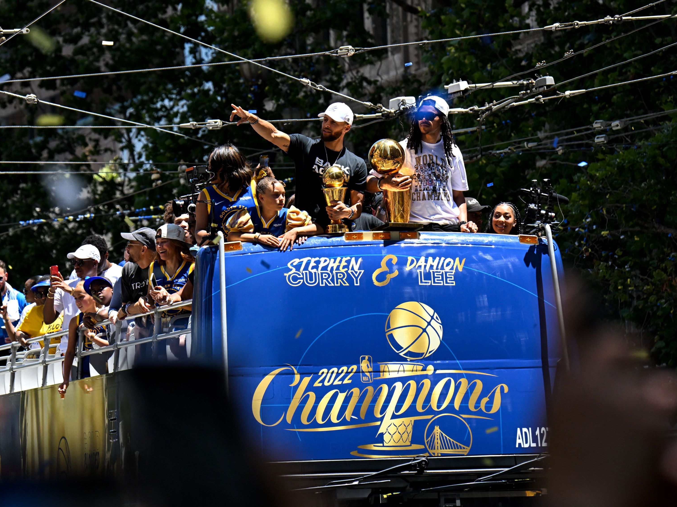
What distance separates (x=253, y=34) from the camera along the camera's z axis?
41492 millimetres

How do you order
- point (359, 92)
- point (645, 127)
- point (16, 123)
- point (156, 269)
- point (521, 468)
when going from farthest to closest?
point (16, 123) > point (359, 92) > point (645, 127) > point (156, 269) > point (521, 468)

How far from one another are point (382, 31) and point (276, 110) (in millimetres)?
8037

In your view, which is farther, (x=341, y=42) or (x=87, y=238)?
(x=341, y=42)

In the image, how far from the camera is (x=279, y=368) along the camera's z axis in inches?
540

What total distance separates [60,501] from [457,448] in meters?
6.27

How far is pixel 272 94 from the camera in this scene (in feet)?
137

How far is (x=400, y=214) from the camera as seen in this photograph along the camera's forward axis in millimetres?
15182

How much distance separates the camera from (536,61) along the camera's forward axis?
32.2 metres

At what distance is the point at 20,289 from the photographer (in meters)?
46.2

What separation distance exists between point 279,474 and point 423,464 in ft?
3.13

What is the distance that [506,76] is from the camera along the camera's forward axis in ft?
108

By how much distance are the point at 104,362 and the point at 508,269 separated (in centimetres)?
496

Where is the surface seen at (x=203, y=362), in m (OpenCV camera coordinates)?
(-0.92, 0.75, 13.96)

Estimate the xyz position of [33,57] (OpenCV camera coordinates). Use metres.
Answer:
(-6.90, -4.45, 46.25)

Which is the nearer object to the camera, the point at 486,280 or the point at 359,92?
the point at 486,280

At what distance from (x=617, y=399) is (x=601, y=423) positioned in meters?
2.28

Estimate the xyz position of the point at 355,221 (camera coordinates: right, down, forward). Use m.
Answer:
(0.14, -0.26, 16.77)

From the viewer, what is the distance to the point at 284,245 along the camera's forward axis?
14.4m

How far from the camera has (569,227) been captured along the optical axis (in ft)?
94.5

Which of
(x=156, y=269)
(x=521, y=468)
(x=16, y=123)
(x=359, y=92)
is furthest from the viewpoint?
(x=16, y=123)

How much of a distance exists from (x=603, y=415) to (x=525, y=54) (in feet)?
60.3

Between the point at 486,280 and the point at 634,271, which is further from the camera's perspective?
the point at 634,271
